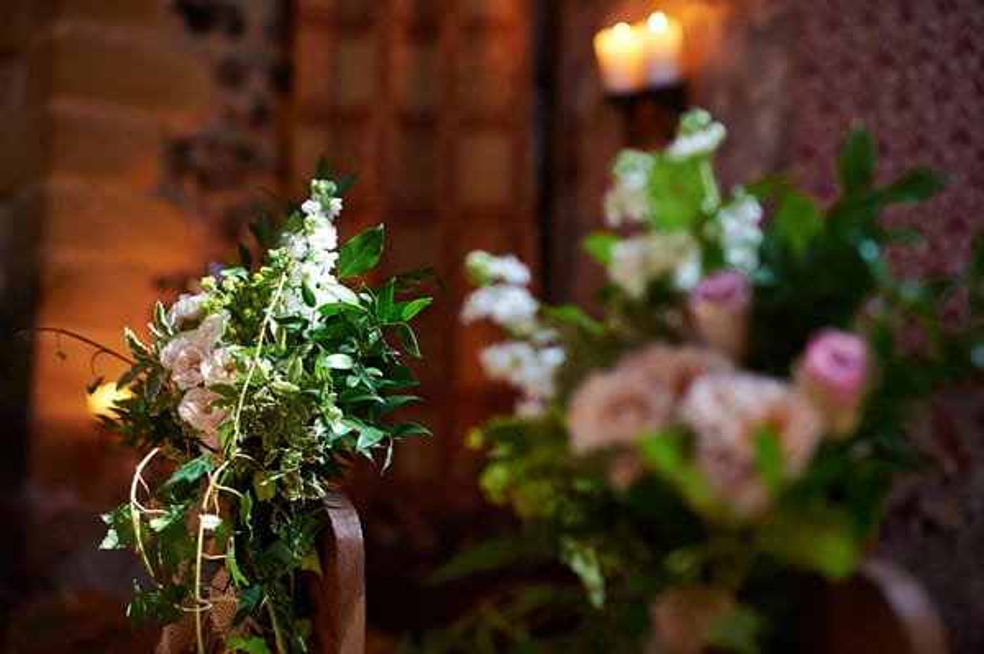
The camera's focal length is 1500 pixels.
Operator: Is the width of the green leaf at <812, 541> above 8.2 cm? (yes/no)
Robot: No
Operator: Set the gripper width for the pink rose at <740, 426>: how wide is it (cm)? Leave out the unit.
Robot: 7.7
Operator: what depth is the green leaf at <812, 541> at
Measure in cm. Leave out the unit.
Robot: 89.1
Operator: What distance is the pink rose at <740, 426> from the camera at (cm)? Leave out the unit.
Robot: 90.2
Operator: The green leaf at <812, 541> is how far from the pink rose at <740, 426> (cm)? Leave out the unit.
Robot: 8.0
